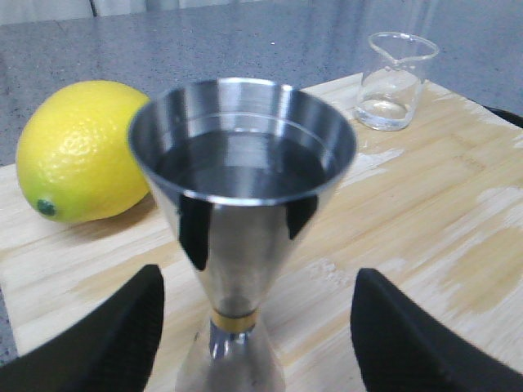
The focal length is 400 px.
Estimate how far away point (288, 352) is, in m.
0.169
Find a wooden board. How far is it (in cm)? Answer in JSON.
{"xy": [426, 210], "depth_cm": 24.5}
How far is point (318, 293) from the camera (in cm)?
19.2
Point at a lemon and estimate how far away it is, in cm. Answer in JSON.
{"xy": [78, 173], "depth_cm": 17.7}
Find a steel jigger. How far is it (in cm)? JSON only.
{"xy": [242, 158], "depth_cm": 9.9}
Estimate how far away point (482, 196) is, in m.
0.260
